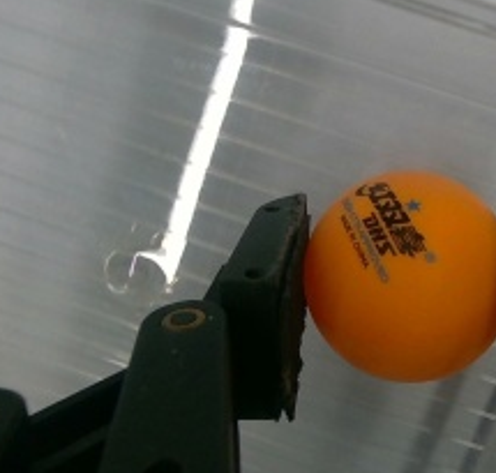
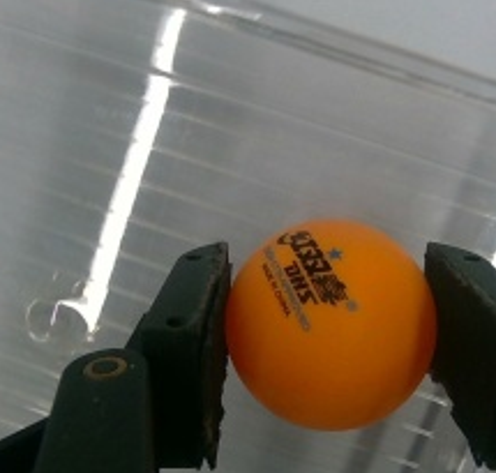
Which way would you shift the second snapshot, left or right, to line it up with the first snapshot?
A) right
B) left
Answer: A)
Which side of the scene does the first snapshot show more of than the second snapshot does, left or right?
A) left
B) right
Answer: A)
